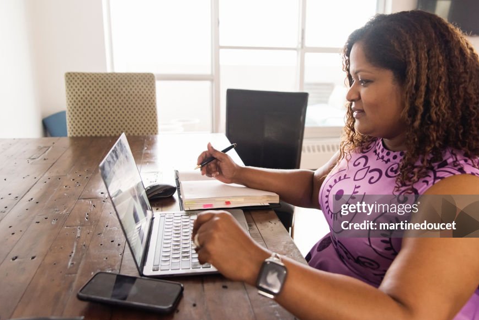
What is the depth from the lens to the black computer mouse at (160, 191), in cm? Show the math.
Edges: (146, 193), (176, 188)
True span across the view ≈ 9.4 cm
Span in the image = √((176 - 146)² + (193 - 188)²) = 30 px
Focal length ≈ 400 px
Depth = focal length · true span / span in the image = 400 · 9.4 / 30 = 125.3 cm
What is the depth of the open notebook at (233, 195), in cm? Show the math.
Edges: (179, 196), (278, 195)
True span across the view ≈ 29.0 cm
Span in the image = √((278 - 179)² + (196 - 195)²) = 99 px
Depth = focal length · true span / span in the image = 400 · 29.0 / 99 = 117.2 cm
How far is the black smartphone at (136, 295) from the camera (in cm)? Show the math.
Edges: (84, 285), (180, 300)
True span across the view ≈ 17.4 cm
Span in the image = √((180 - 84)² + (300 - 285)²) = 97 px
Depth = focal length · true span / span in the image = 400 · 17.4 / 97 = 71.8 cm
